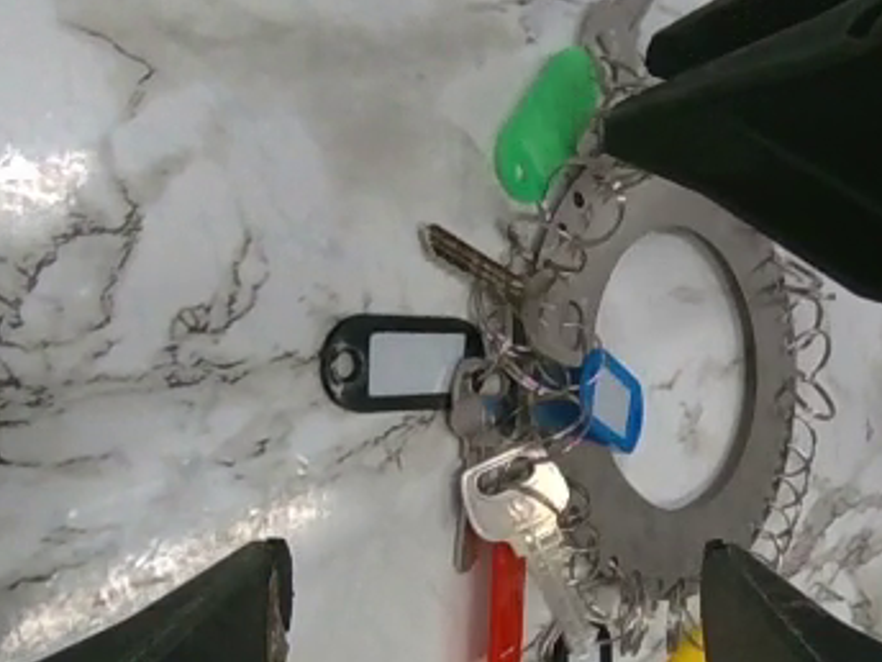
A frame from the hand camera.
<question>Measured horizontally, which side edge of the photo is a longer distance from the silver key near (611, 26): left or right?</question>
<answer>Left</answer>
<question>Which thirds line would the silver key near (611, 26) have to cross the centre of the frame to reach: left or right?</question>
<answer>Left</answer>
